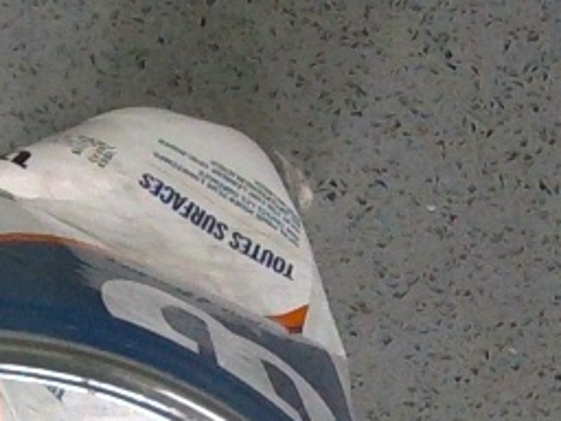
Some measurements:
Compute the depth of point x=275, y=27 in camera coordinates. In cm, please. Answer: I'd say 26.3 centimeters.
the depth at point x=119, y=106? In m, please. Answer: Depth: 0.271 meters.
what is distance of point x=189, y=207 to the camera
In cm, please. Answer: It's roughly 14.0 centimeters from the lens.
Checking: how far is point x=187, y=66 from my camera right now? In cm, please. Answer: Roughly 26.7 centimeters from the viewpoint.
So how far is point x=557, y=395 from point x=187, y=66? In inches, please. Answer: Around 6.1 inches, point to point.
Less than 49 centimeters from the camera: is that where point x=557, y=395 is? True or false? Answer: True
